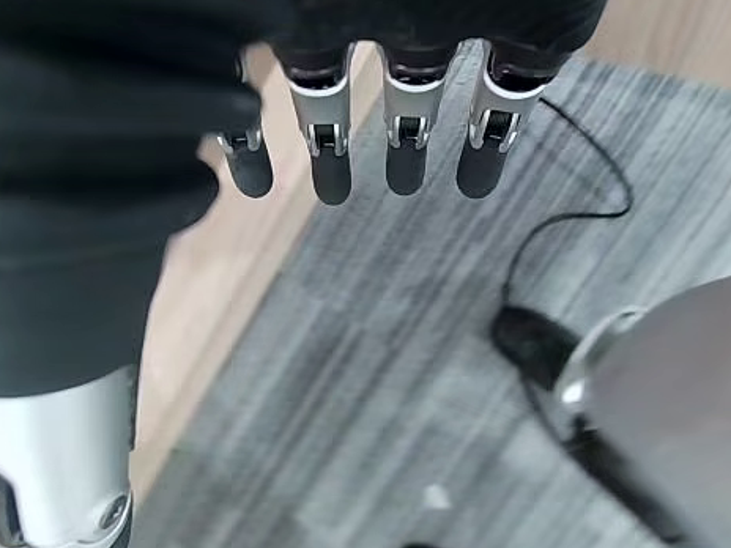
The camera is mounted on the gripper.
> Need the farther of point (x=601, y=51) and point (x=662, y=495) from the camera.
That's point (x=601, y=51).
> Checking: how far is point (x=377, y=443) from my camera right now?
62.1 cm or so.
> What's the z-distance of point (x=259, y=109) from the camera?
About 7.7 cm.
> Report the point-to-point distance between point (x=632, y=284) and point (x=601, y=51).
It comes to 24.5 cm.
